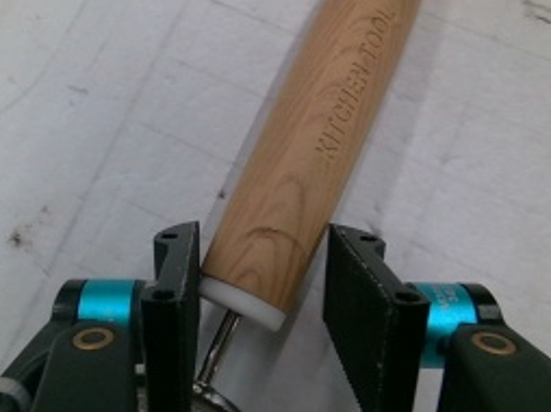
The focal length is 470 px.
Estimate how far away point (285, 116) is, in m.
0.11
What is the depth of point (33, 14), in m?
0.13
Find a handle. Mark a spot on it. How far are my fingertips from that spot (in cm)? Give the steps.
Where the fingertips would meet: at (259, 272), depth ≈ 11.4 cm
Handle: at (285, 200), depth ≈ 10.2 cm
Ahead = object depth - fingertip depth = 10.2 - 11.4 = -1.2 cm
Right of the fingertips ≈ 0.5 cm
Down from the fingertips ≈ -1.6 cm
Total distance = √(ahead² + right² + down²) = √((-1.2)² + 0.5² + (-1.6)²) = 2.1 cm
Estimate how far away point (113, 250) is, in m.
0.12
